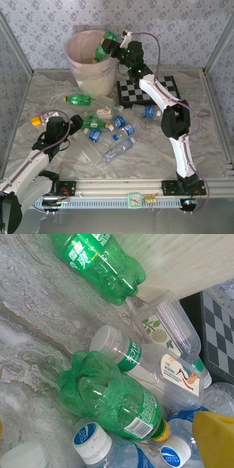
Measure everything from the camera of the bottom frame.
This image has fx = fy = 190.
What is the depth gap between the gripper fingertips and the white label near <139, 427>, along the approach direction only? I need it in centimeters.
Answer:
6.6 cm.
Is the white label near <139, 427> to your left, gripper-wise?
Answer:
No.
